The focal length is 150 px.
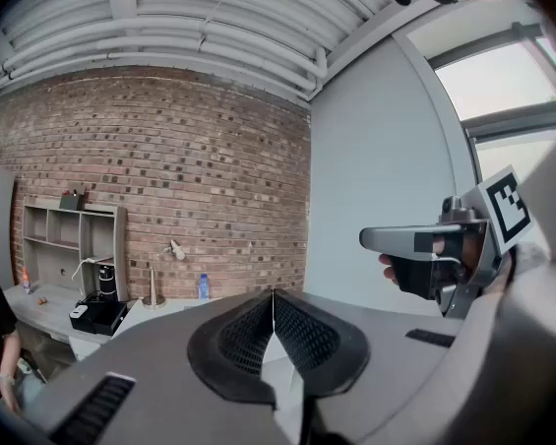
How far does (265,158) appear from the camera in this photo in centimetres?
113.9

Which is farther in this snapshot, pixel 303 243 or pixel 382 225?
pixel 303 243

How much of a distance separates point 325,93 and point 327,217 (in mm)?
1314

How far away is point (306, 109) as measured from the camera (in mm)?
1368

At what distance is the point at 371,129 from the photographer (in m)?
0.868

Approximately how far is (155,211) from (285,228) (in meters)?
0.958

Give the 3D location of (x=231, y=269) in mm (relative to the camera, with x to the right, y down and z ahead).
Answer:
(-332, 339, 1016)

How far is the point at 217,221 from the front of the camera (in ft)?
3.189

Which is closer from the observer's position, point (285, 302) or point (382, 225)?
point (285, 302)

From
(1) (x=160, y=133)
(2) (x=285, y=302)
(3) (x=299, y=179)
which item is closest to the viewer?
(2) (x=285, y=302)

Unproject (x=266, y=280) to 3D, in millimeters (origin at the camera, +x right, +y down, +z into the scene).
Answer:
(-93, 463, 1145)

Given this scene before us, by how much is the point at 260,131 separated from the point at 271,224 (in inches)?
31.01

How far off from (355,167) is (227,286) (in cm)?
127.0

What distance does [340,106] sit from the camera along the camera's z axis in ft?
3.547

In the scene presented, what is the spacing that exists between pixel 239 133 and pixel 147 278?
1.235 meters

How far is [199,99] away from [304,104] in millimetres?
1076

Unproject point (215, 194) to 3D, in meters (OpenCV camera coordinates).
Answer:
(-0.432, -0.193, 0.961)

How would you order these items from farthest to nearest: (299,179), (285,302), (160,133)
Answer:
(299,179) > (160,133) > (285,302)

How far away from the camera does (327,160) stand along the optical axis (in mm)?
1213

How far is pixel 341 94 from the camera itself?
41.77 inches

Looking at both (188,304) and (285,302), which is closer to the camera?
(285,302)

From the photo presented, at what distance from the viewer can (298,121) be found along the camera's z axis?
1.312m

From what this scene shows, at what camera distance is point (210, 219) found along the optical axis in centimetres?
94.6
